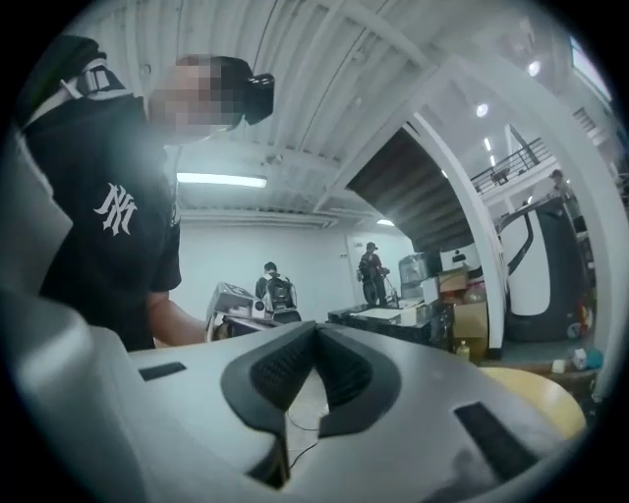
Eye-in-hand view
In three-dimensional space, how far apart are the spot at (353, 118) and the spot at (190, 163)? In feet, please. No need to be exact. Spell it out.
seven feet
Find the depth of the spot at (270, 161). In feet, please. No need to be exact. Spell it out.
five feet
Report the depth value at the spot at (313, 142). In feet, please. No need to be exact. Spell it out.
six feet
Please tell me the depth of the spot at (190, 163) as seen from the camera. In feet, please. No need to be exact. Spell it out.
five feet
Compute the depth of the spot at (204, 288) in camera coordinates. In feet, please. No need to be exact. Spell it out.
seven feet
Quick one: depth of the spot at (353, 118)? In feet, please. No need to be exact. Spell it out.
five feet
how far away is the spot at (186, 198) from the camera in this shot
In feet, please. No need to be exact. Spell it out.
seven feet
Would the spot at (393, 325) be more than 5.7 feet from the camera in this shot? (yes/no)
no
